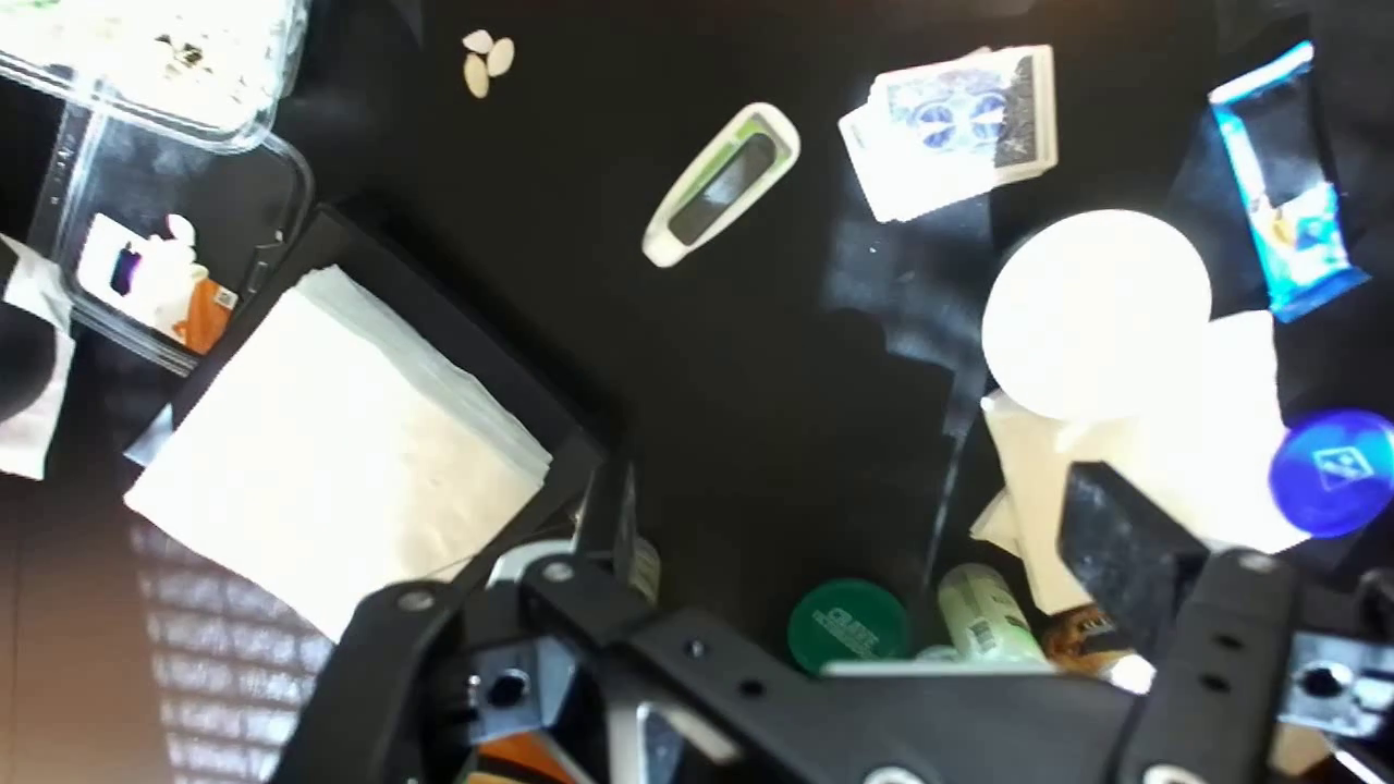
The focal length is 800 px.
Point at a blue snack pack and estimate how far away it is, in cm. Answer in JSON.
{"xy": [1260, 105], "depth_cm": 43.3}
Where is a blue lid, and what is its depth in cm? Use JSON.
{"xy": [1333, 461], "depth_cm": 49.7}
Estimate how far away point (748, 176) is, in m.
0.461
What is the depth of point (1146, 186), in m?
0.452
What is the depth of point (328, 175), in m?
0.483
